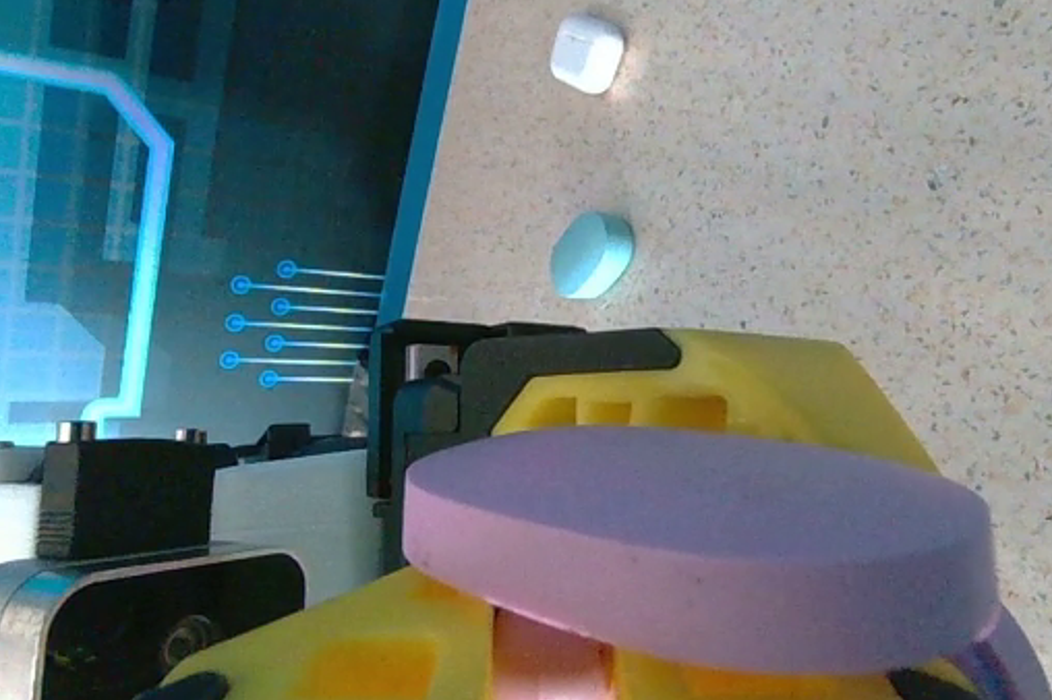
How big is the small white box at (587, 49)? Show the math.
Actual size ~ 4.4 cm
Endpoints: (575, 88), (598, 19)
Size in the image = sqrt((598 - 575)**2 + (88 - 19)**2) = 73 px
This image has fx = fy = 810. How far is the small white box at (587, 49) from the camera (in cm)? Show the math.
Depth = focal length * actual size / size in the image = 810 * 4.4 / 73 = 48.8 cm
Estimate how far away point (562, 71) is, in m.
0.521
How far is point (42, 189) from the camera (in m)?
0.630
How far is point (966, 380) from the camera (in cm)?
31.3
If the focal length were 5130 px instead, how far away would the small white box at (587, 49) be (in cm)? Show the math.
Depth = focal length * actual size / size in the image = 5130 * 4.4 / 73 = 309.2 cm
